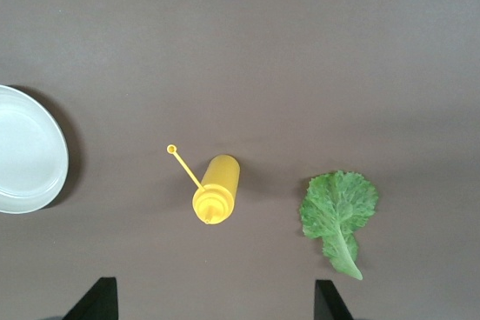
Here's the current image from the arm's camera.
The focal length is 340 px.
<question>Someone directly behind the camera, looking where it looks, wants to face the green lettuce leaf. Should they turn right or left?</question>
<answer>right</answer>
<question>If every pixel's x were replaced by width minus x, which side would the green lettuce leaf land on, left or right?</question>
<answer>left</answer>
